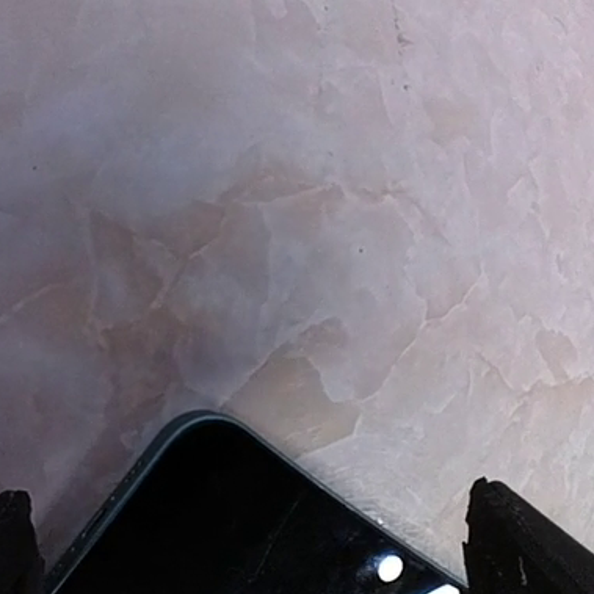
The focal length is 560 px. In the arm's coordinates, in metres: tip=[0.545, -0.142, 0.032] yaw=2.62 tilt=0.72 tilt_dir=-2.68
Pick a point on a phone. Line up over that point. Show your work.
Phone: at (217, 533)
Spot straight below the gripper: (222, 501)
Offset right in the image ≈ -0.001 m
Offset up in the image ≈ -0.008 m
Image right, in the arm's axes = (cos(yaw), sin(yaw)) = (cos(2.62), sin(2.62)) = (-0.867, 0.498)
Image up, in the arm's axes = (-sin(yaw), cos(yaw)) = (-0.498, -0.867)
Move = offset right * image right + offset up * image up = -0.001 * (-0.867, 0.498) + (-0.008) * (-0.498, -0.867) = (0.005, 0.006) m
Goal = tip + move = (0.545, -0.142) + (0.005, 0.006) = (0.550, -0.136) m
Distance to move = sqrt(0.005^2 + 0.006^2) = 0.008 m
Lined up to begin with (within 0.02 m)? 0.008 < 0.02, so yes
